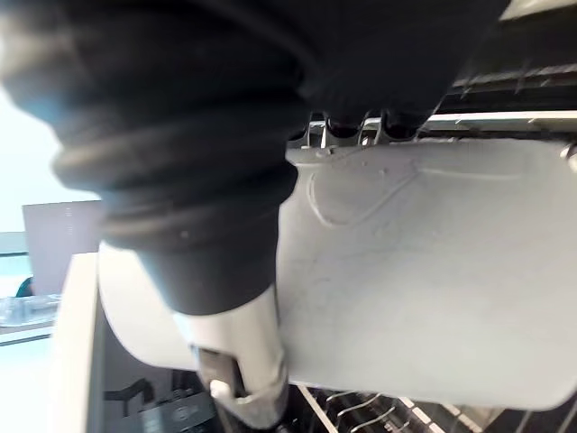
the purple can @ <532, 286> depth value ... no purple can in this image
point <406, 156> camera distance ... 8.5 cm
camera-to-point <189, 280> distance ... 6.1 cm
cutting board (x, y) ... <434, 290>
